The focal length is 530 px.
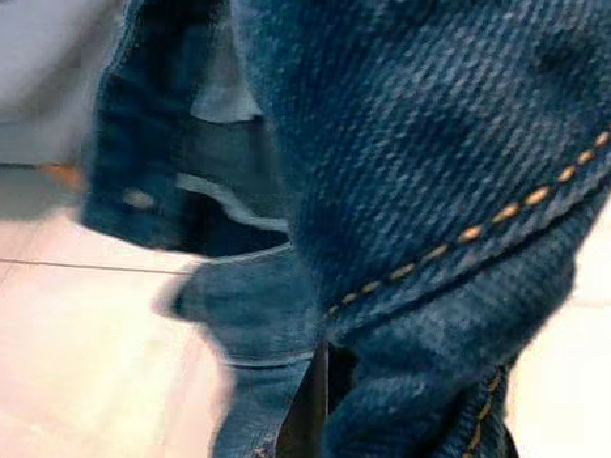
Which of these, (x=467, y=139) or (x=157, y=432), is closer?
(x=467, y=139)

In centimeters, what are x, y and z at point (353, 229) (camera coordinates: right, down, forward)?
(0.6, 0.0, 6.2)

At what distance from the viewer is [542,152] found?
58mm

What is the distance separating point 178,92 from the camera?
0.508ft

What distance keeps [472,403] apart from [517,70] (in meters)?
0.039

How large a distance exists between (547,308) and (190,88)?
0.123 metres

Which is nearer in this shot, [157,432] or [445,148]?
[445,148]

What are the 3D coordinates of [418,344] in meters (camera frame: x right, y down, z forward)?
(0.013, 0.013, 0.058)

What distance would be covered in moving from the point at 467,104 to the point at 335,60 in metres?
0.016

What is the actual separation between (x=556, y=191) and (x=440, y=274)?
1.6 centimetres

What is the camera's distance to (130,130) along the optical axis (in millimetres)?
160

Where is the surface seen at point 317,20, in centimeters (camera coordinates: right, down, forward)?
(0.1, -2.4, 6.1)

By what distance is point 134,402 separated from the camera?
3.108 feet

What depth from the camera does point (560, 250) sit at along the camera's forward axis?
0.059m

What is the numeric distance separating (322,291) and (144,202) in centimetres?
11.5

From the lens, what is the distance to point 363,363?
2.46 inches

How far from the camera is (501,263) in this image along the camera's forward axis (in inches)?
2.30

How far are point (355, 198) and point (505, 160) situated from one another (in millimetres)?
17

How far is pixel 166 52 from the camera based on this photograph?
155 millimetres

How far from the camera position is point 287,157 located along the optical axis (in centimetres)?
6.8

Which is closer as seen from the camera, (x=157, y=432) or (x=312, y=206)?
(x=312, y=206)
